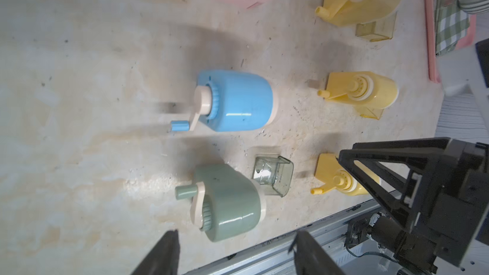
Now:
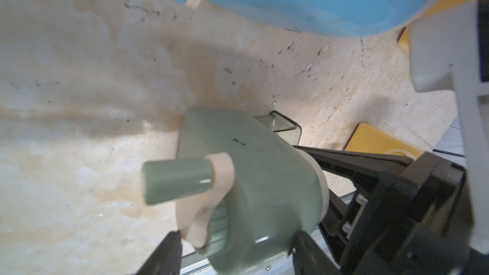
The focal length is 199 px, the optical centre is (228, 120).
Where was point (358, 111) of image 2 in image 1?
[314, 146]
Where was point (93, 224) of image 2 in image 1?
[157, 236]
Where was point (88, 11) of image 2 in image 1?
[155, 138]
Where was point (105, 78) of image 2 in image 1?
[161, 160]
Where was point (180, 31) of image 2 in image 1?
[189, 134]
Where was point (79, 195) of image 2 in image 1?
[151, 218]
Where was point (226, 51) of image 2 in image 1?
[211, 136]
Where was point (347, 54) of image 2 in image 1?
[287, 117]
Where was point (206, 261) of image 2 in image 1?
[226, 271]
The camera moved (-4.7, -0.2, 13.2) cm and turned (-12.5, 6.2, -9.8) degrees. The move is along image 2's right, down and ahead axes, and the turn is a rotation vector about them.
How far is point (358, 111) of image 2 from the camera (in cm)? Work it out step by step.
Match in image 1: (314, 146)
Lens distortion: small
With the camera's turn undone = (314, 146) rotated by (12.5, -6.2, 9.8) degrees = (287, 114)
Parallax in x = 287 - 358 = -71 px
Pixels from centre = 287 - 228 = 59 px
Depth = (focal length × move right - pixels from centre × move ahead) / parallax = (199 × (-4.7) - 59 × 13.2) / (-71) = (-935.3 - 778.8) / (-71) = -1714.1 / (-71) = 24.1 cm
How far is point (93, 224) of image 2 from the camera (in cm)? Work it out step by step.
Match in image 1: (157, 236)
Lens distortion: small, but non-square pixels can throw off triangulation
Estimated depth ≈ 13.3 cm
